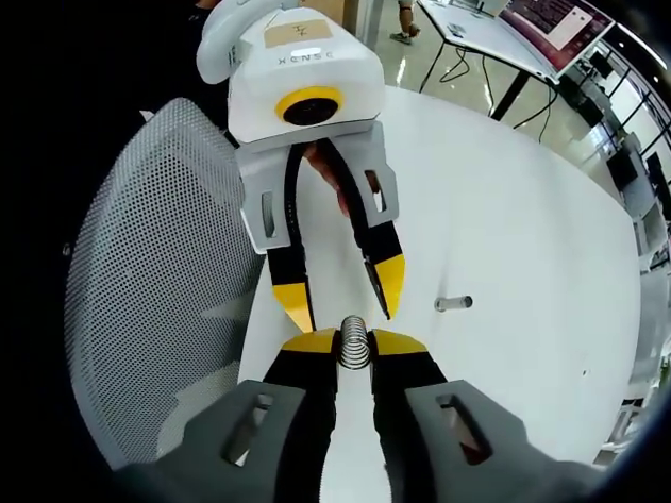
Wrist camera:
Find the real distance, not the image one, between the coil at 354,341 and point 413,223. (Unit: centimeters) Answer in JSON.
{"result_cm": 19.1}
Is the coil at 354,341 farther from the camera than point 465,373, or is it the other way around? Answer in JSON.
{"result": "point 465,373"}
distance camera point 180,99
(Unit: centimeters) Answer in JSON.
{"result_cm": 11.7}
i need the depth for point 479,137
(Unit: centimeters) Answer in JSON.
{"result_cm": 31.3}
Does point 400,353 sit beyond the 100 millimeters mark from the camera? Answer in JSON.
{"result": false}
